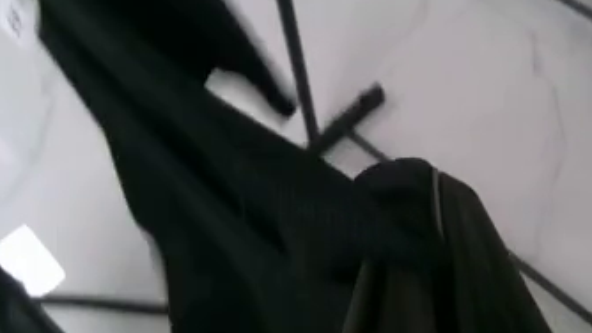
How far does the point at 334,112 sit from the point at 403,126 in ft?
0.515

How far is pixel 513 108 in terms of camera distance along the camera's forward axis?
1.210 meters

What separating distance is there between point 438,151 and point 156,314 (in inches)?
25.15

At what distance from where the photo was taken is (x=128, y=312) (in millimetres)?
1107

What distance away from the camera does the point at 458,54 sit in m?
1.306

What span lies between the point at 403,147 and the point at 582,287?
451 mm

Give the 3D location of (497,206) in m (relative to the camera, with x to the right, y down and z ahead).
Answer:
(0.399, 0.079, 1.103)

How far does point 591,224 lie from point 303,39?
76.9 centimetres

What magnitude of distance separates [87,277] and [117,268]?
0.058m

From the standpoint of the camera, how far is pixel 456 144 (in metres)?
1.189

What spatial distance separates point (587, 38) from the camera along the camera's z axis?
127.0 centimetres

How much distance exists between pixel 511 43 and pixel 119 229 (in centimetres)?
94.8

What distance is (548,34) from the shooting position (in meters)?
1.293

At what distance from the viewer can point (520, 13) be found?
1.336 metres

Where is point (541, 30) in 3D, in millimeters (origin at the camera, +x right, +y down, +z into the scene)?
(572, -318, 1302)

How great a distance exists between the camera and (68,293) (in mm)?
1155

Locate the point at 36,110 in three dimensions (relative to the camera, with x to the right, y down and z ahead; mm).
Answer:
(-583, -123, 1407)

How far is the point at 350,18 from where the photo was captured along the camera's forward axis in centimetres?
141.0
